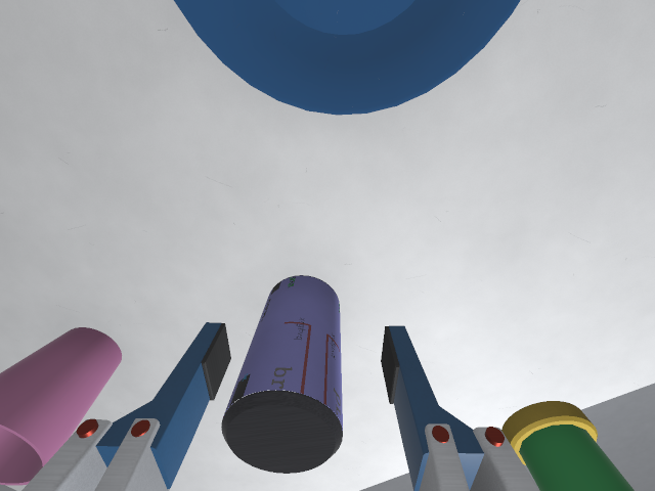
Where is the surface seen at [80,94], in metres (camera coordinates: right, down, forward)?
(-0.170, -0.104, 0.193)

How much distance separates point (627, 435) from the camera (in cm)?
137.2

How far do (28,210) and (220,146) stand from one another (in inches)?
6.82

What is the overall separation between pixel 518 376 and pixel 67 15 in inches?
18.53

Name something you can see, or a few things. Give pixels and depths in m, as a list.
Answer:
- can (290,382): 0.145 m
- cup (50,399): 0.216 m

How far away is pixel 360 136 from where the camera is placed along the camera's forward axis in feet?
0.656

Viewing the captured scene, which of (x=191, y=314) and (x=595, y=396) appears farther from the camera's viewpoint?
(x=595, y=396)

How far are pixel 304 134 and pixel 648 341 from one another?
371mm

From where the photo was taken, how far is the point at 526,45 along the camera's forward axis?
0.576 ft

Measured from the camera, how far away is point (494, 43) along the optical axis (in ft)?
0.576

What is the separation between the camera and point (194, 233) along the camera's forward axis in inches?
9.21

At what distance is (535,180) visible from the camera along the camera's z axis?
0.687 feet

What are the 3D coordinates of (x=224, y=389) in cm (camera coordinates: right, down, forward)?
(-11.3, 15.9, 31.0)

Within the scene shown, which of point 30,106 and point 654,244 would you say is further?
point 654,244

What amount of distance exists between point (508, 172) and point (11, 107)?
358 mm

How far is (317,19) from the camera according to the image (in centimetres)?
17.0

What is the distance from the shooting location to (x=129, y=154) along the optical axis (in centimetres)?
20.9

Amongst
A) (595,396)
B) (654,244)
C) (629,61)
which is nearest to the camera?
(629,61)
